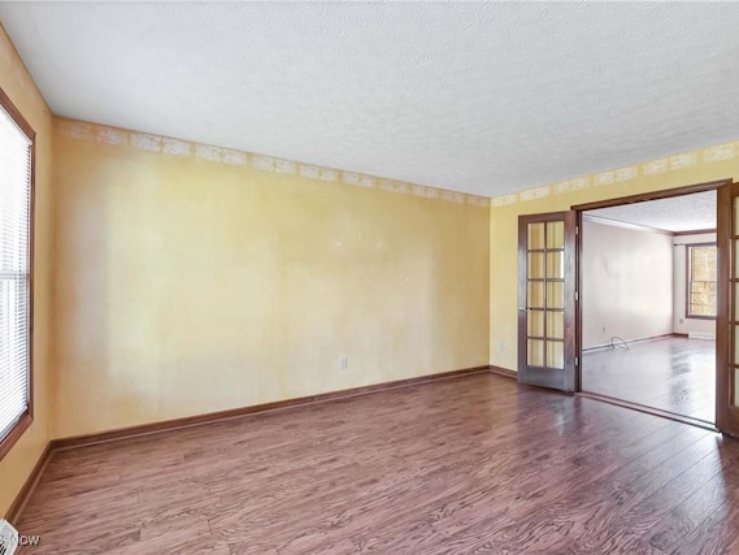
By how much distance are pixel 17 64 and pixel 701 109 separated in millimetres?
4300

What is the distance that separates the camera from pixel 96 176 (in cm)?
302

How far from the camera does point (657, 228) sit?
795 centimetres

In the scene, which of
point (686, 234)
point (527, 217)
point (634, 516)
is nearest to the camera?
point (634, 516)

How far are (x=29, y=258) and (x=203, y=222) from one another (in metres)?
1.25

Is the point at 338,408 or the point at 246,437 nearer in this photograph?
the point at 246,437

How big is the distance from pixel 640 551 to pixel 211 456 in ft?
8.86

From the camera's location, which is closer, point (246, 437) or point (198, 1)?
point (198, 1)

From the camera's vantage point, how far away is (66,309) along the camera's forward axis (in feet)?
9.57

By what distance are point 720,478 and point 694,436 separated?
2.63ft

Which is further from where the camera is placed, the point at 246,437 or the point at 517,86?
the point at 246,437

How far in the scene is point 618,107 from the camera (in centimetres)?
252

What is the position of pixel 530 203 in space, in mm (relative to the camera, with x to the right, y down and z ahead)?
(2127, -974, 4816)

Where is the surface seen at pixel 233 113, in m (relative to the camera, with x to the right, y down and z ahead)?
(-1.00, -1.21, 2.78)

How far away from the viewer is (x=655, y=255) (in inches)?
319

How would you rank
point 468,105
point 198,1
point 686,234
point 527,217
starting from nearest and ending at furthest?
point 198,1 < point 468,105 < point 527,217 < point 686,234

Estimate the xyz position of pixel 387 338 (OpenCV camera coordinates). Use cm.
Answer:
(23, 74, 449)

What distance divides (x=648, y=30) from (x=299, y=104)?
2039 millimetres

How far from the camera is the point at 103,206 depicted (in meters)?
3.04

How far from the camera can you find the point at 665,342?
7.73m

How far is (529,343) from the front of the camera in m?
4.70

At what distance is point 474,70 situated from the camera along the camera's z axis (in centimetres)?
214

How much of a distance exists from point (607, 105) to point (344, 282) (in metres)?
2.83
